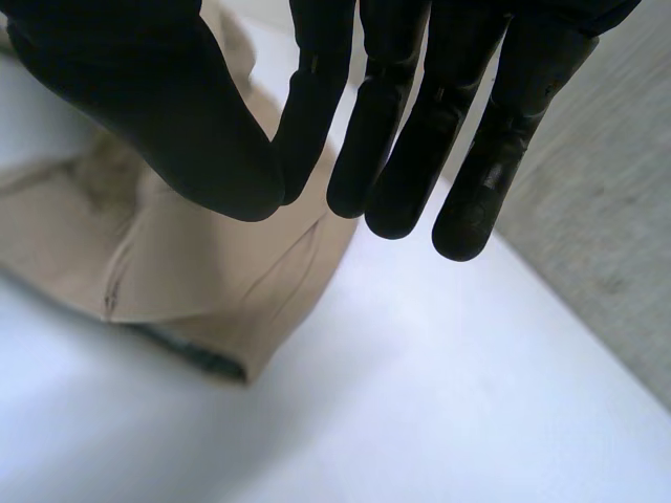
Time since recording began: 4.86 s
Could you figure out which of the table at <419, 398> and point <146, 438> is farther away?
The table at <419, 398> is farther.

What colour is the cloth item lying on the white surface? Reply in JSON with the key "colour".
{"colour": "tan"}

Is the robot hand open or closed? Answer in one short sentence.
The hand is open, with its fingers extended.

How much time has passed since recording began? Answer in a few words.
4.86 s

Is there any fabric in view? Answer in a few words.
Yes, there is.

